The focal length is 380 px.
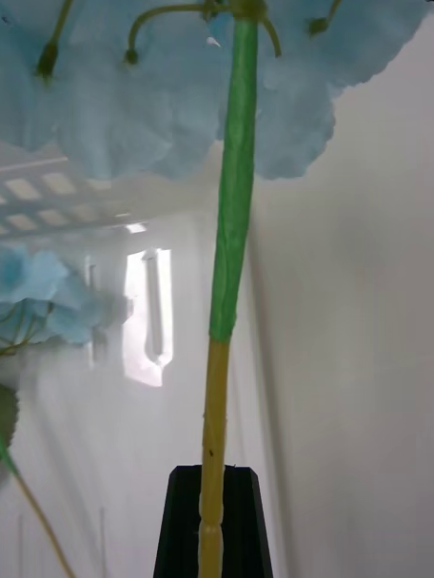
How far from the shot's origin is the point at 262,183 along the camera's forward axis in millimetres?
301

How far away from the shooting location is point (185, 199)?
0.970ft

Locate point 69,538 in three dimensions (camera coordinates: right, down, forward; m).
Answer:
(-0.102, 0.174, 0.255)

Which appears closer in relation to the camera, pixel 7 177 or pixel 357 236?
pixel 7 177

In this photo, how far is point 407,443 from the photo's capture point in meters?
0.25

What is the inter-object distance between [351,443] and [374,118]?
25.4 cm

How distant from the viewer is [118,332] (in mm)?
282

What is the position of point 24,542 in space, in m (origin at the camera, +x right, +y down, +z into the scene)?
(-0.135, 0.179, 0.258)

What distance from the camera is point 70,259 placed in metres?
0.30

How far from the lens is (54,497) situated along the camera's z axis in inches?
10.32

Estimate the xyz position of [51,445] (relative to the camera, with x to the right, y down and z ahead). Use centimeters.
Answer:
(-12.1, 11.5, 27.0)

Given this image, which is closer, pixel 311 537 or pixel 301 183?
pixel 311 537

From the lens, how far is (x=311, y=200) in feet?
0.97

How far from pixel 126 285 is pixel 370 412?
201 mm

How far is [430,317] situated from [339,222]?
3.79 inches

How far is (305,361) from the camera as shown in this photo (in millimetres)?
271

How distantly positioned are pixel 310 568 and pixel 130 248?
0.26m

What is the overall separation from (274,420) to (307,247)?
13.1cm

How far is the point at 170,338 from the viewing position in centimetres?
27.8

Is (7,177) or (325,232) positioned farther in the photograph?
(325,232)

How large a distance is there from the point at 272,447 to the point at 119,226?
20.3 centimetres
